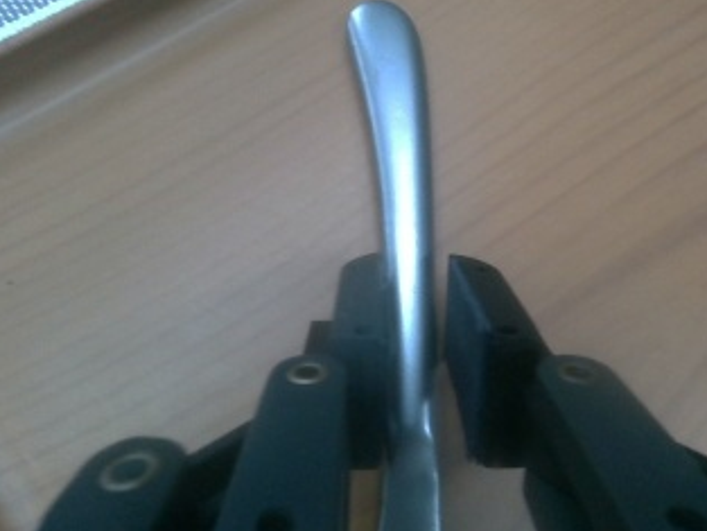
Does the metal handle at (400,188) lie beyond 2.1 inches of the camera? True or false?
True

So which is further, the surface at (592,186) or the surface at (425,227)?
The surface at (592,186)

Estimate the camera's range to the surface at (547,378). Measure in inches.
About 2.6 inches

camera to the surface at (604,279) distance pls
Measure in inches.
About 4.7 inches

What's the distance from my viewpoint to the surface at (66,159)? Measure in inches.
About 4.6 inches

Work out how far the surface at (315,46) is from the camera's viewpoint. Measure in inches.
About 5.0 inches

